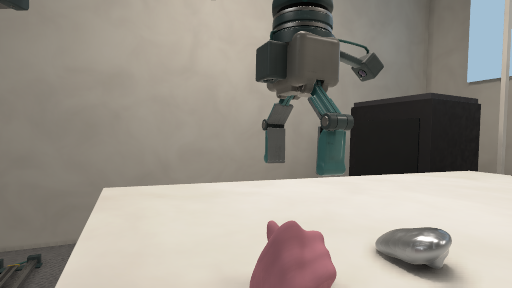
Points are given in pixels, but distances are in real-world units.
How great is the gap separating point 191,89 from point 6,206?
1.645 m

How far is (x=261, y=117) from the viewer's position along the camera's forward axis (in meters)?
2.862

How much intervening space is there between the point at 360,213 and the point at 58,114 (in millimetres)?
2351

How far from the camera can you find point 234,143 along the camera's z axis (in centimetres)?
275.2

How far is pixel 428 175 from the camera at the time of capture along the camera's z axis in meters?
1.396

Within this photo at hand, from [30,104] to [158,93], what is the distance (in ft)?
3.002

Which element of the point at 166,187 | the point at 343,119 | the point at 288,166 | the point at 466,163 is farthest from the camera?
the point at 288,166

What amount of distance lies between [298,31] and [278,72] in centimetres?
4.2

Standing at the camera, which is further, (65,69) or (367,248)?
(65,69)

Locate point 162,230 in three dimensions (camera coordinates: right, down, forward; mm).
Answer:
(-170, 157, 508)

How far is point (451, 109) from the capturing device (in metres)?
1.961

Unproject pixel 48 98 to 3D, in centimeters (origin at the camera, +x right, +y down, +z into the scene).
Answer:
(-157.7, -34.6, 212.6)

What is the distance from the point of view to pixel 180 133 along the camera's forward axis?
2.537 m

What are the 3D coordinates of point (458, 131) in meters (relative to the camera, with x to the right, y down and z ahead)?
(1.450, -0.089, 2.002)

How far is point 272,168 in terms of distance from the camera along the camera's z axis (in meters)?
2.935

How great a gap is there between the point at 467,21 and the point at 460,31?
0.122 metres

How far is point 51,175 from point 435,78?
443.5cm

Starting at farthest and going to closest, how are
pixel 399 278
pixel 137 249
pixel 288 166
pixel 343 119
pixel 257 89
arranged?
pixel 288 166 → pixel 257 89 → pixel 137 249 → pixel 399 278 → pixel 343 119

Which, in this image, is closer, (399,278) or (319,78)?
(319,78)

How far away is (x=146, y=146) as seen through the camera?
7.949ft

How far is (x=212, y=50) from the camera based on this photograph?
2.629 metres

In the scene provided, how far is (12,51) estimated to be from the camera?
202.9 centimetres

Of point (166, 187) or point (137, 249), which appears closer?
point (137, 249)
